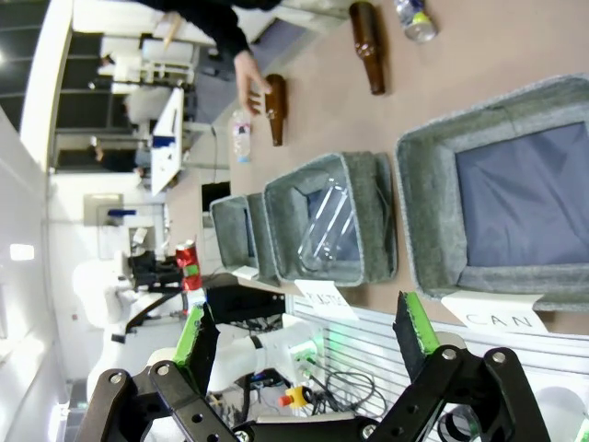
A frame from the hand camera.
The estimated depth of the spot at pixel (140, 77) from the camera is 393.2 centimeters.
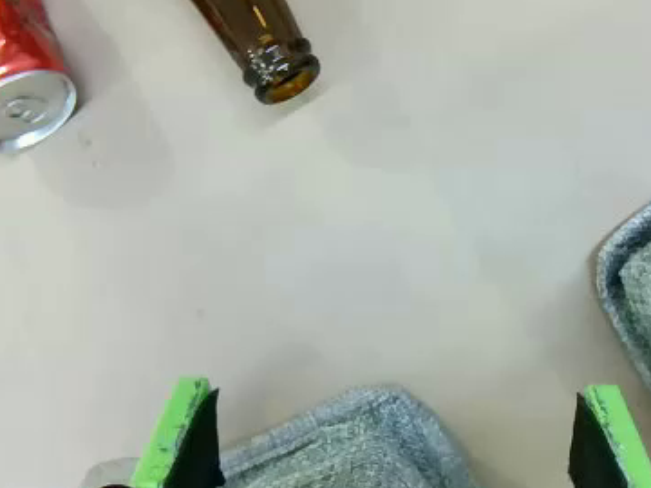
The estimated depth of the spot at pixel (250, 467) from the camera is 23.7 centimeters.
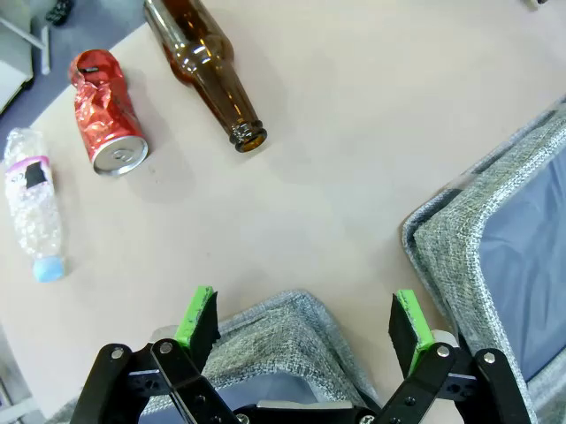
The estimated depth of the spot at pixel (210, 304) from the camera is 12.5 centimeters.
